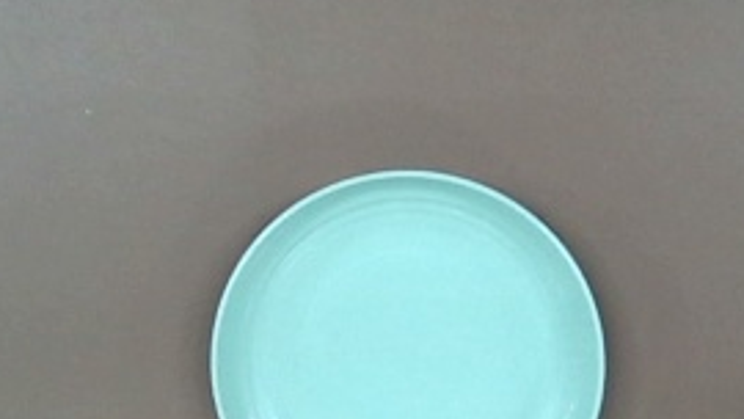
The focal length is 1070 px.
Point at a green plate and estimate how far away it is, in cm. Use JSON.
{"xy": [409, 362], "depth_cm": 55.8}
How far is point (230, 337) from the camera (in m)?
0.542
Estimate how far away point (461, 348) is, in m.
0.556
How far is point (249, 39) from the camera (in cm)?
53.7
